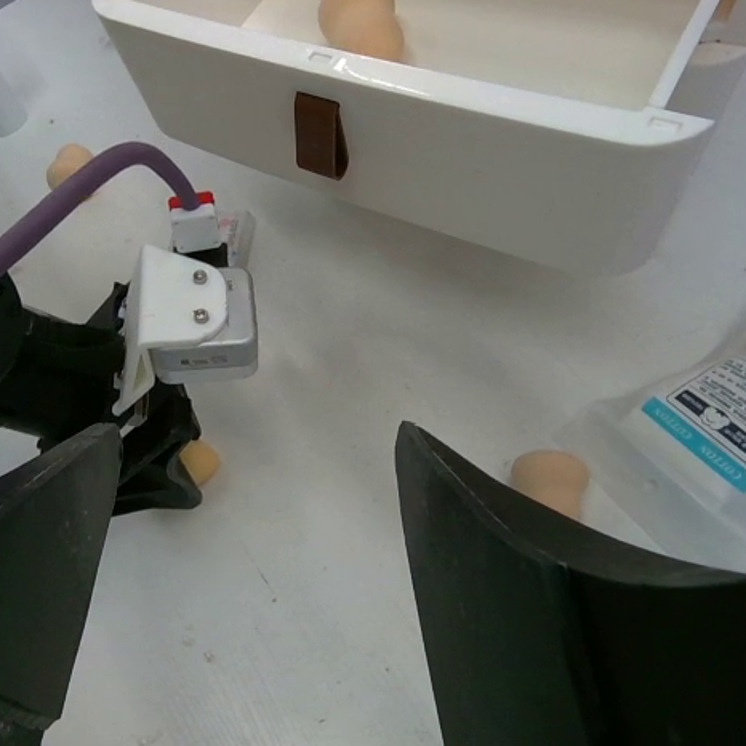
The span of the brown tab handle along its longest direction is 1.3 inches.
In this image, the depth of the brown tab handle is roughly 10.3 inches.
